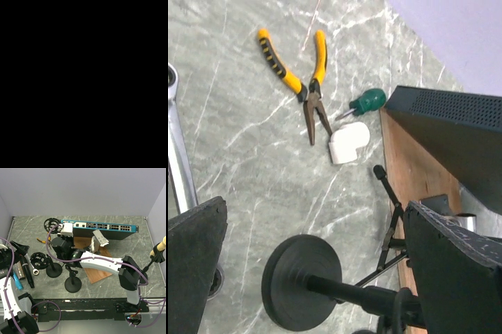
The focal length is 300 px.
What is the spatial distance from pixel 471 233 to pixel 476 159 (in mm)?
382

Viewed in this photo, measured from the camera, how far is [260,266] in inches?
12.97

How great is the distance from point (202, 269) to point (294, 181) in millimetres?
258

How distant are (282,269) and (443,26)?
0.550 meters

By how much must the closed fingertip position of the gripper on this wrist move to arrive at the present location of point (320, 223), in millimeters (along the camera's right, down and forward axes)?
(-9, 55, 244)

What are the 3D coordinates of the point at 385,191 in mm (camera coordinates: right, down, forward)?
(81, 40, 491)

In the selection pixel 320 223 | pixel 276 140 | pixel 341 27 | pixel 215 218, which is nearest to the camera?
pixel 215 218

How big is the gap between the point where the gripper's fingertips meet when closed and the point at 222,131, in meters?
0.212

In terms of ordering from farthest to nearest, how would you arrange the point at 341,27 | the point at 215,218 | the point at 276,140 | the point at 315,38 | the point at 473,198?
the point at 473,198, the point at 341,27, the point at 315,38, the point at 276,140, the point at 215,218

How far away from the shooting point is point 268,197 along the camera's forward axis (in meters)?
0.346

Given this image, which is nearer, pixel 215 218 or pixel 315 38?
pixel 215 218

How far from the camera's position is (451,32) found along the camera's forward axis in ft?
2.003

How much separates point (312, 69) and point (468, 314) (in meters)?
0.387

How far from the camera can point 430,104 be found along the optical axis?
1.351ft

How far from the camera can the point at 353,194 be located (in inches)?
17.37

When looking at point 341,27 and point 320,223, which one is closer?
point 320,223

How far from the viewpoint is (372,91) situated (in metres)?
0.461

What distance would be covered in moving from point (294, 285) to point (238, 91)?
0.230 m

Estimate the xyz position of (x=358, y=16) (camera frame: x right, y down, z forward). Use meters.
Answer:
(0.040, -0.253, 0.504)

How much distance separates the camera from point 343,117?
1.469 ft

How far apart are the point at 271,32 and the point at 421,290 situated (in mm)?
359

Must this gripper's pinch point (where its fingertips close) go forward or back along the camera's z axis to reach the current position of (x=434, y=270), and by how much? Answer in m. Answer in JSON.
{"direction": "back", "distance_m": 0.043}

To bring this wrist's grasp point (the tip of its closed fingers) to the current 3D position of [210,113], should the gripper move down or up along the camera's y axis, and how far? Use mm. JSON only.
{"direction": "up", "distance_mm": 75}

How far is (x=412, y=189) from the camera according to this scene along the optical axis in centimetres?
52.0

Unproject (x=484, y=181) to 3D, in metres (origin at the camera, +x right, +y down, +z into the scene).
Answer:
(0.261, 0.025, 0.531)

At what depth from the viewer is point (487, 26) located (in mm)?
583
